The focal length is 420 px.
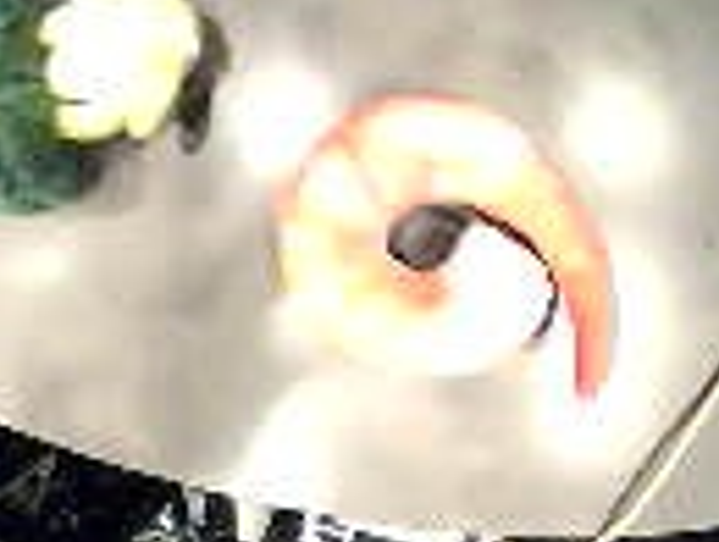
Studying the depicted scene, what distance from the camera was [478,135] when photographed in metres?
0.156

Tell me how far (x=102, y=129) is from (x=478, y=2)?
192 mm

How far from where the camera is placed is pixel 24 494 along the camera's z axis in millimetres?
329

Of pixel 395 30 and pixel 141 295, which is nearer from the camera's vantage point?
pixel 395 30

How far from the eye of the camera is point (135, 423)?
23.6cm

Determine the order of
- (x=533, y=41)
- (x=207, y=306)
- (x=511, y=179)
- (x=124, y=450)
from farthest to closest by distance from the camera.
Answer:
(x=124, y=450) > (x=207, y=306) > (x=533, y=41) > (x=511, y=179)

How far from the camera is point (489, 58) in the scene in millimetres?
183

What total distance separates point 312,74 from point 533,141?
0.107 metres

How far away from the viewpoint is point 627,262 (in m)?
0.192

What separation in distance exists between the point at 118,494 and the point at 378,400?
62.6cm

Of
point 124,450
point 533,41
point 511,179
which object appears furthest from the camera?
point 124,450

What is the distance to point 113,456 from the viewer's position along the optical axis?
9.62 inches

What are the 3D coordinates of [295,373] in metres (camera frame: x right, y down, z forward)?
(-0.032, 0.055, 0.217)

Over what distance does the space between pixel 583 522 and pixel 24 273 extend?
39.7 centimetres

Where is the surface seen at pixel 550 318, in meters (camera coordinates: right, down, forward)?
(0.093, 0.022, 0.200)

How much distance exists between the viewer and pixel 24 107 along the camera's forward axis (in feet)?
0.475

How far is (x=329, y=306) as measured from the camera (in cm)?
16.6

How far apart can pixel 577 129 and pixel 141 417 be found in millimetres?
295

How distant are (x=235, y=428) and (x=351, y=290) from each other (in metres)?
0.125

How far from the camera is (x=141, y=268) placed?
0.217 metres

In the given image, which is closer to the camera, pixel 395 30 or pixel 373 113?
pixel 373 113

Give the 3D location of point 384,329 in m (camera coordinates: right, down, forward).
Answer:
(0.010, 0.023, 0.167)

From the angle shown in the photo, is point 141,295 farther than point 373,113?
Yes
